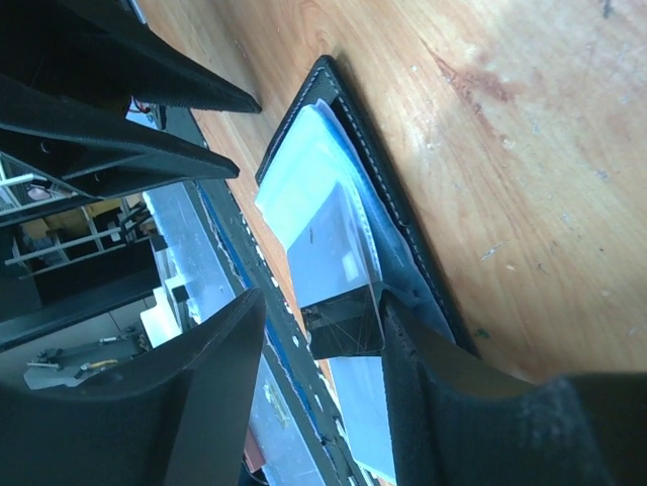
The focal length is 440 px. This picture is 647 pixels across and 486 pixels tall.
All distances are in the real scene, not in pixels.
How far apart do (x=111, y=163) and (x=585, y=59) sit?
18.5 cm

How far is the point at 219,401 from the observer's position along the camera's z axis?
9.2 cm

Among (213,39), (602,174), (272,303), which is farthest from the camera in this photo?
(272,303)

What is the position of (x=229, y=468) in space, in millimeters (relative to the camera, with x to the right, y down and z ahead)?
(-22, 52, 101)

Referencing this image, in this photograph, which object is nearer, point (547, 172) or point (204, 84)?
point (547, 172)

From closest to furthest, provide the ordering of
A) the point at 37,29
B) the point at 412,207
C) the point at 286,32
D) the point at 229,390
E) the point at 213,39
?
1. the point at 229,390
2. the point at 412,207
3. the point at 286,32
4. the point at 37,29
5. the point at 213,39

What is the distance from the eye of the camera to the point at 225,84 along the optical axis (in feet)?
0.645

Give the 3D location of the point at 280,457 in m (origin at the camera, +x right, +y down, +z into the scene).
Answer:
(-0.048, 0.241, 0.491)

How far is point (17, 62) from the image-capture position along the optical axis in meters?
0.181

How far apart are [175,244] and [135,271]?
4710 millimetres

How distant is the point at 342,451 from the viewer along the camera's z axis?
285mm

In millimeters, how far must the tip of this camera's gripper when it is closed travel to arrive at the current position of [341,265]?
14

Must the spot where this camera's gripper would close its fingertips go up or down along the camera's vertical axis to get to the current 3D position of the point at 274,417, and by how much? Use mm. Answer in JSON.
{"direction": "down", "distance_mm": 157}

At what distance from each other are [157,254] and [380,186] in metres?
0.784

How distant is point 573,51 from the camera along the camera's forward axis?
0.074m

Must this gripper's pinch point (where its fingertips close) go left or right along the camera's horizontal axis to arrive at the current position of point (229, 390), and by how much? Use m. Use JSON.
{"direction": "left", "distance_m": 0.020}

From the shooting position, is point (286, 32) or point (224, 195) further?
point (224, 195)

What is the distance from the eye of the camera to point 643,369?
8.2cm

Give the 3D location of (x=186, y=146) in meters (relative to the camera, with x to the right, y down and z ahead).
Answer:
(-0.059, -0.042, 0.188)

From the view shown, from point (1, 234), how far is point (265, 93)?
5237mm

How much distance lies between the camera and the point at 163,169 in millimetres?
205

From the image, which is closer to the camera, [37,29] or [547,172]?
[547,172]

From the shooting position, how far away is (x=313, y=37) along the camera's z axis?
0.146m

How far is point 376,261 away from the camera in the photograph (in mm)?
135

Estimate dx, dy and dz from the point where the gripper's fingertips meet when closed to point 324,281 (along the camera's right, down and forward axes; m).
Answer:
(0.002, -0.003, 0.021)

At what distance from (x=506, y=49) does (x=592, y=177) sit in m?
0.030

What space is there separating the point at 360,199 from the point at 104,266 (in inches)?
212.75
